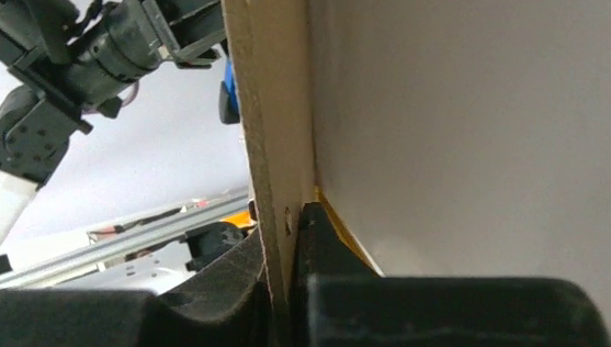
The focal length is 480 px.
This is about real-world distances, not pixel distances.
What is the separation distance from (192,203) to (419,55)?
0.744 meters

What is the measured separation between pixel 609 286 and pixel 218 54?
1.055 feet

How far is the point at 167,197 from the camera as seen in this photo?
0.897 m

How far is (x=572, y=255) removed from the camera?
0.194 meters

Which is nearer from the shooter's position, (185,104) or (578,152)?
(578,152)

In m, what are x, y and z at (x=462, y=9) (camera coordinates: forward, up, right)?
(0.206, 0.073, 0.070)

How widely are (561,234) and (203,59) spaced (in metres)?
0.290

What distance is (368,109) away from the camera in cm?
33.3

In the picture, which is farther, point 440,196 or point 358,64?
point 358,64

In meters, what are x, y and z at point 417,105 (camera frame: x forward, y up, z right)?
(0.270, 0.039, 0.064)

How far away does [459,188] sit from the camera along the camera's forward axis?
0.848ft

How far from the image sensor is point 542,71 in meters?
0.176

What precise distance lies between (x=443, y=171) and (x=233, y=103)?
1.221 feet

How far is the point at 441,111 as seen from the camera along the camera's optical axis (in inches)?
9.84

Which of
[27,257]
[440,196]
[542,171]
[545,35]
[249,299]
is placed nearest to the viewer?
[249,299]

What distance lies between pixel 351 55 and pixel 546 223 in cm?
17.7

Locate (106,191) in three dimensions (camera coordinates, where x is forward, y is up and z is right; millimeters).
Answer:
(833, -31, -343)

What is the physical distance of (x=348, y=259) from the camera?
0.094 meters

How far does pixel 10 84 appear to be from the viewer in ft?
1.994

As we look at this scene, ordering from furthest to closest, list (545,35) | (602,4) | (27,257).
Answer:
(27,257), (545,35), (602,4)

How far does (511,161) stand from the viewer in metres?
0.210

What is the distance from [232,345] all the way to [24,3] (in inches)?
15.78
